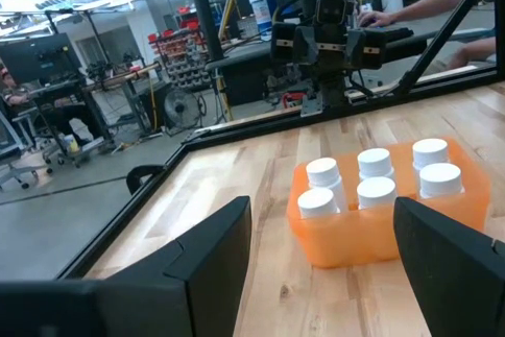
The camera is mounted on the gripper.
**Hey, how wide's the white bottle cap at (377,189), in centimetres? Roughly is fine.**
Something like 3 centimetres.

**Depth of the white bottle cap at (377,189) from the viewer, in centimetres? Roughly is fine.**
32 centimetres, roughly.

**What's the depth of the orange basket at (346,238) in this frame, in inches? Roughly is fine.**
Somewhere near 13 inches.

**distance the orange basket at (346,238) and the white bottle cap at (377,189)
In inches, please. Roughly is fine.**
2 inches

